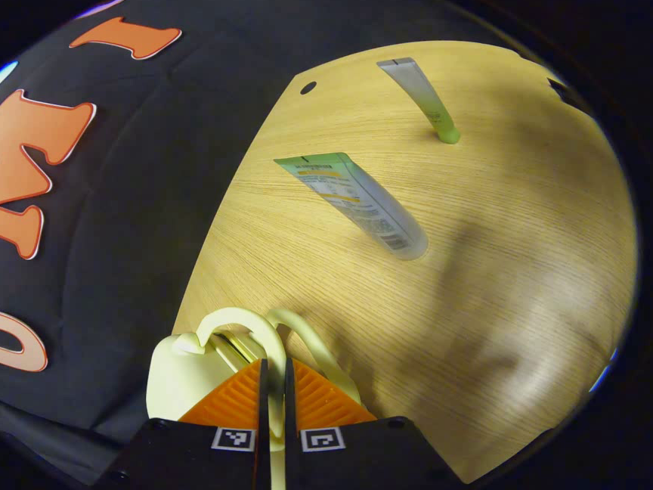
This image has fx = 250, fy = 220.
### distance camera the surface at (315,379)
Close to 10.5 cm.

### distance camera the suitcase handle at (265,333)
Close to 13.9 cm.

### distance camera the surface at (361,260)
Close to 27.0 cm.

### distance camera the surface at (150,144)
Close to 38.4 cm.

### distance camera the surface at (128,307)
Close to 44.0 cm.

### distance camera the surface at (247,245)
Close to 43.2 cm.

